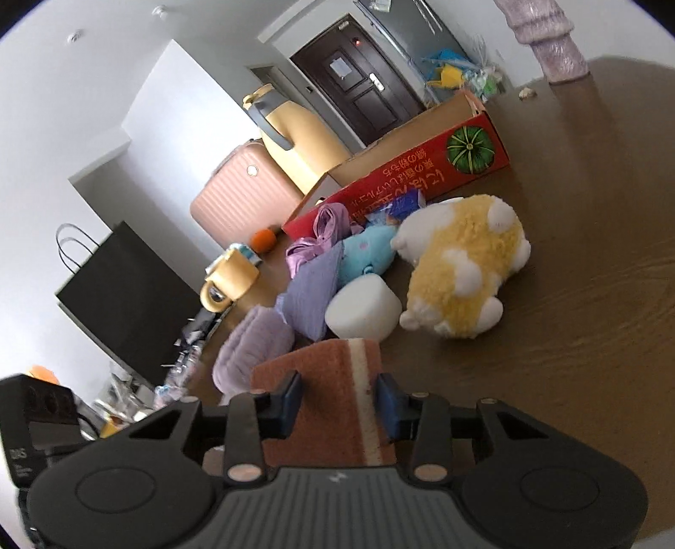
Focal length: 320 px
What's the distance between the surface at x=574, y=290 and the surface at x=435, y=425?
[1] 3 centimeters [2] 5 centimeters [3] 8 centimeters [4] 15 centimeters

4

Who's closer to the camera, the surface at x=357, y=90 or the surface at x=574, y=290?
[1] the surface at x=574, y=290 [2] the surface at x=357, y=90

1

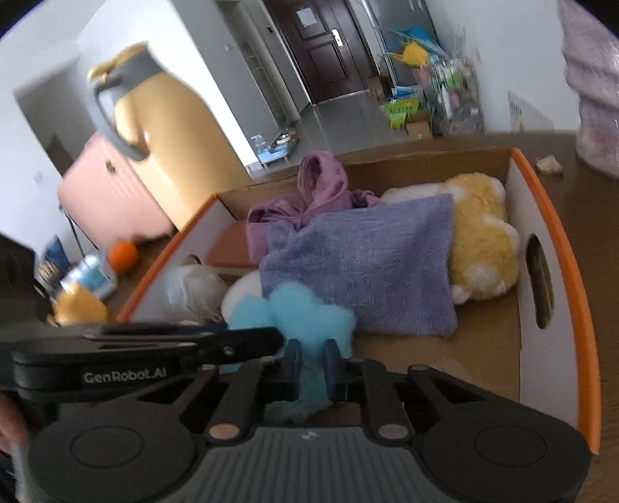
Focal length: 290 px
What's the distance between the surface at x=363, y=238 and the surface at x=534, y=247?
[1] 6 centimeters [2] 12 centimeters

2

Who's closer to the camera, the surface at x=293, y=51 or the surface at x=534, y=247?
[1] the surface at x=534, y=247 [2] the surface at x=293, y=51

1

